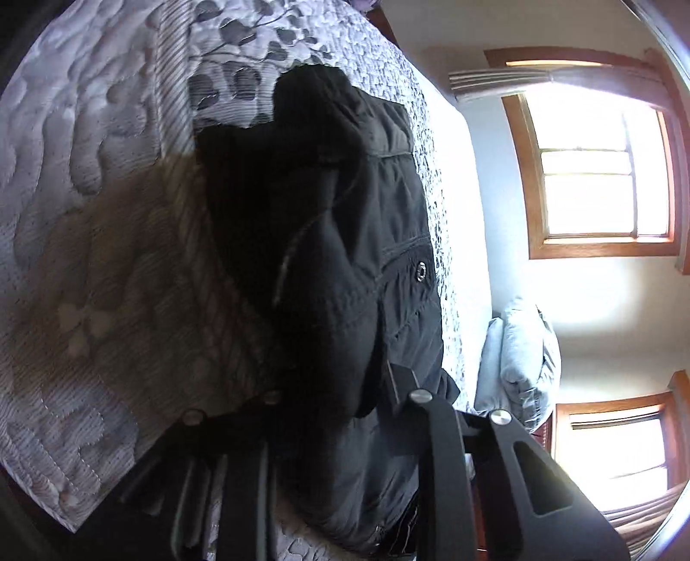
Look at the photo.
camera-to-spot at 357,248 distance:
92 mm
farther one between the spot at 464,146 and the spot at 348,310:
the spot at 464,146
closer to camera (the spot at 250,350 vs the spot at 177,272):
the spot at 177,272
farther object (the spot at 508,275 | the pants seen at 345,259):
the spot at 508,275
